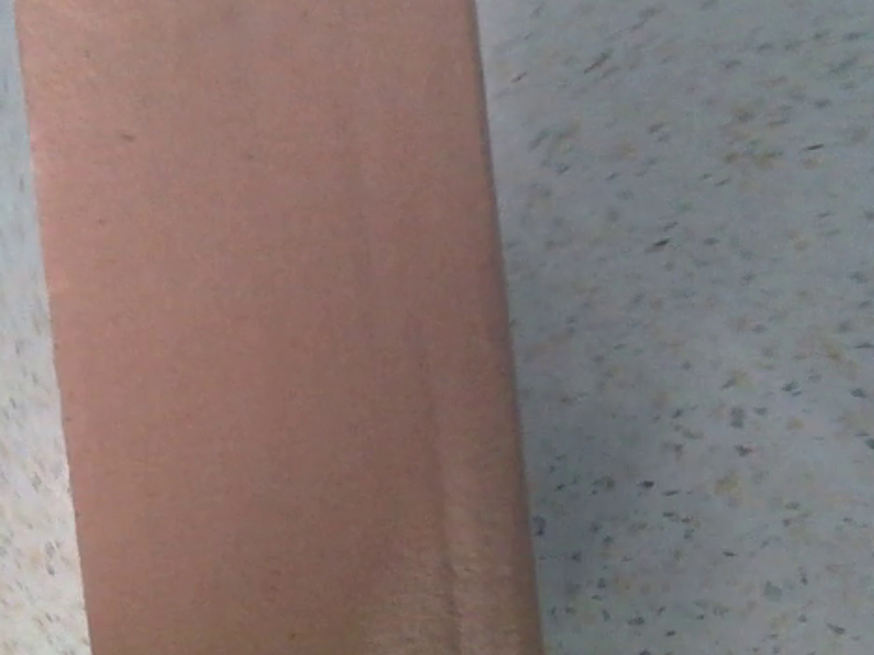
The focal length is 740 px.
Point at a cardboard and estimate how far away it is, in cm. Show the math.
Position in the image: (266, 203)
Opposite edges: (68, 441), (511, 394)
Apparent size = √((511 - 68)² + (441 - 394)²) = 445 px
Real size ≈ 4.0 cm
Distance = focal length · real size / apparent size = 740 · 4.0 / 445 = 6.7 cm
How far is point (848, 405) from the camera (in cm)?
16.2
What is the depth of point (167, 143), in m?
0.064
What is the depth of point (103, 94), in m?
0.065
